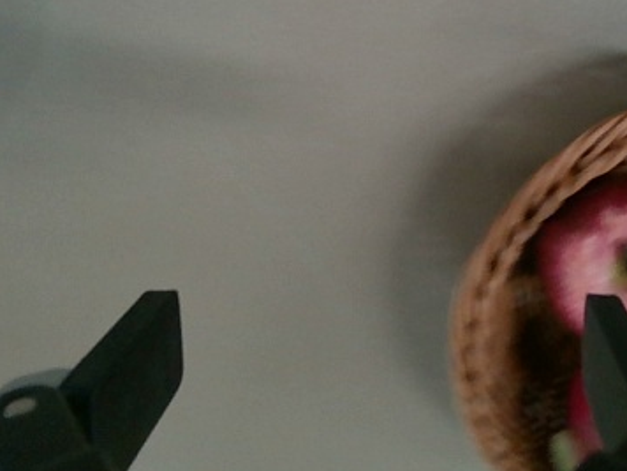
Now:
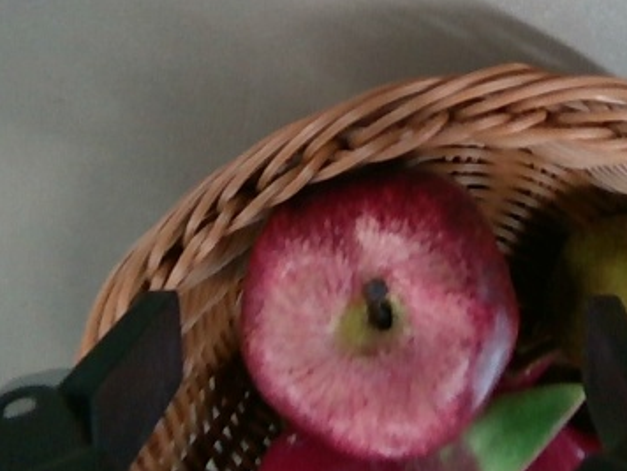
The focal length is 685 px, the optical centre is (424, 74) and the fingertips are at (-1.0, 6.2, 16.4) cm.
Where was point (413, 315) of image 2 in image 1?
out of view
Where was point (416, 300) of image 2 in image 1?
out of view
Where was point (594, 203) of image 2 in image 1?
out of view
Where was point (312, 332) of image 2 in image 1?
[596, 283]
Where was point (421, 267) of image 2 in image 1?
out of view
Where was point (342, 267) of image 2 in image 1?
[601, 241]
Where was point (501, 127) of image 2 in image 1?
out of view
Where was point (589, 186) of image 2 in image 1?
out of view
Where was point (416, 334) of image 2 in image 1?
out of view
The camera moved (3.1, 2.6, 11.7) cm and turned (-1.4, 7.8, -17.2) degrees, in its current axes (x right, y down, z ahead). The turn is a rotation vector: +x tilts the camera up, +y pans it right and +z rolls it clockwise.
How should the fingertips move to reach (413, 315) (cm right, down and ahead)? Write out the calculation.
Match in image 1: out of view, so can't triangulate
Depth ≈ 16.3 cm
Right of the camera = (x − centre x) × depth ÷ focal length = (413 − 424) × 16.3 ÷ 685 = -0.3 cm
Down from the camera = (y − centre y) × depth ÷ focal length = (315 − 74) × 16.3 ÷ 685 = 5.7 cm
Offset = (right, down, depth) − fingertips = (-0.3, 5.7, 16.3) − (-1.0, 6.2, 16.4) = (0.7, -0.5, -0.1) cm
Between the fingers? yes
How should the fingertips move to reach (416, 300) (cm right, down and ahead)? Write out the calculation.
Match in image 1: out of view, so can't triangulate
Depth ≈ 16.3 cm
Right of the camera = (x − centre x) × depth ÷ focal length = (416 − 424) × 16.3 ÷ 685 = -0.2 cm
Down from the camera = (y − centre y) × depth ÷ focal length = (300 − 74) × 16.3 ÷ 685 = 5.4 cm
Offset = (right, down, depth) − fingertips = (-0.2, 5.4, 16.3) − (-1.0, 6.2, 16.4) = (0.8, -0.8, -0.1) cm
Between the fingers? yes
